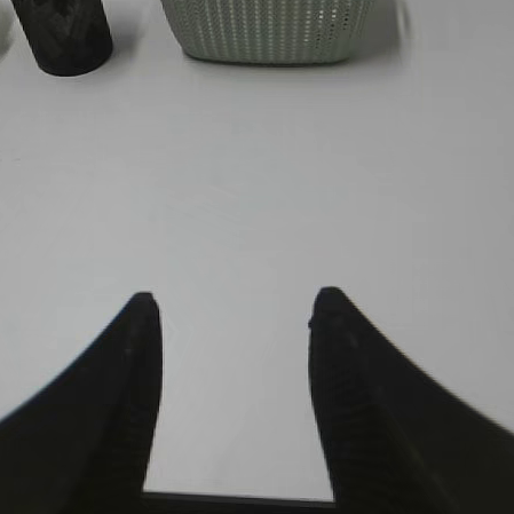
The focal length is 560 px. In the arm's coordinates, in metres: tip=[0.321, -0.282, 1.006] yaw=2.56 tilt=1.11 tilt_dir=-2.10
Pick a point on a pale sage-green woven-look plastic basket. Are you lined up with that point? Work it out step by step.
Pale sage-green woven-look plastic basket: at (269, 16)
Going straight down, the gripper lands: below the picture
Gap right in the picture: about 0.018 m
Gap up in the picture: about 0.354 m
Picture right, in the arm's axes = (cos(yaw), sin(yaw)) = (cos(2.56), sin(2.56)) = (-0.836, 0.549)
Picture up, in the arm's axes = (-sin(yaw), cos(yaw)) = (-0.549, -0.836)
Move = gap right * picture right + gap up * picture up = 0.018 * (-0.836, 0.549) + 0.354 * (-0.549, -0.836) = (-0.209, -0.286) m
New position = tip + move = (0.321, -0.282) + (-0.209, -0.286) = (0.112, -0.568) m
Distance to move = sqrt((-0.209)^2 + (-0.286)^2) = 0.354 m
Lined up (within 0.02 m)? 0.354 >= 0.02, so no
